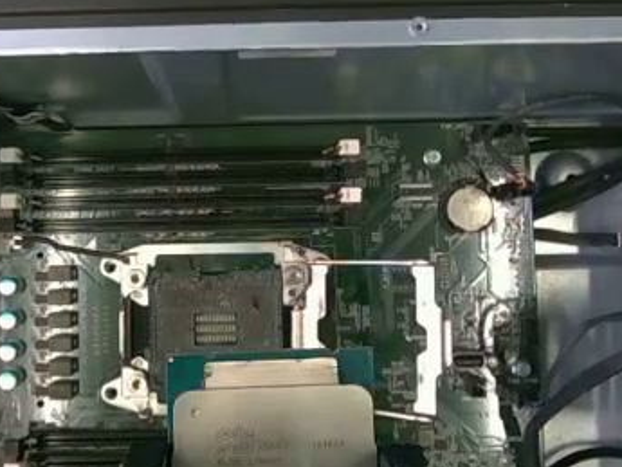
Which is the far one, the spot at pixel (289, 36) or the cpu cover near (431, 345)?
The cpu cover near (431, 345).
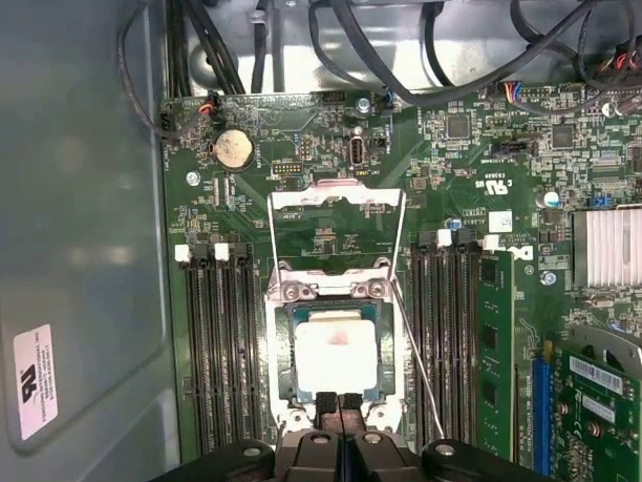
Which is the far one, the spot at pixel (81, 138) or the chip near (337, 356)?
The chip near (337, 356).
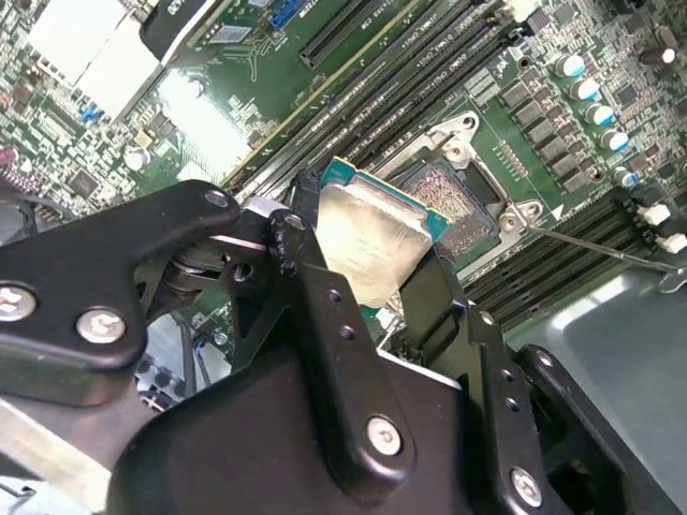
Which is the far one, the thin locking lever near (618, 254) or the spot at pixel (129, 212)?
The thin locking lever near (618, 254).
